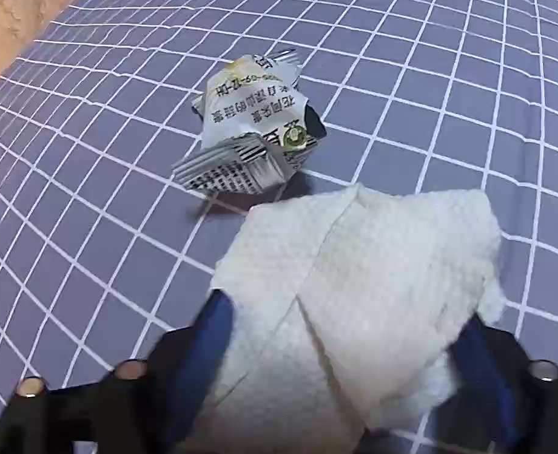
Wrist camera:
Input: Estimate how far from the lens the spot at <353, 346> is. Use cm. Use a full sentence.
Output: From the lens, the spot at <353, 346> is about 9.4 cm away.
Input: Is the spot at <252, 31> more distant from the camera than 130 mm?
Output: yep
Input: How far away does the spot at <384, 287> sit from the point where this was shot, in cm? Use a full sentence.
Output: Looking through the camera, the spot at <384, 287> is about 9.8 cm away.
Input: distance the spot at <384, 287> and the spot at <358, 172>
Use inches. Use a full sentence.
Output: The spot at <384, 287> and the spot at <358, 172> sit about 2.6 in from each other.
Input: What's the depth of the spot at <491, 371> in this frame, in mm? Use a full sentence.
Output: Along the camera's viewing axis, the spot at <491, 371> is 72 mm out.
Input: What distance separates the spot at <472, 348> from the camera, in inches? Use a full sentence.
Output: Along the camera's viewing axis, the spot at <472, 348> is 3.3 in out.
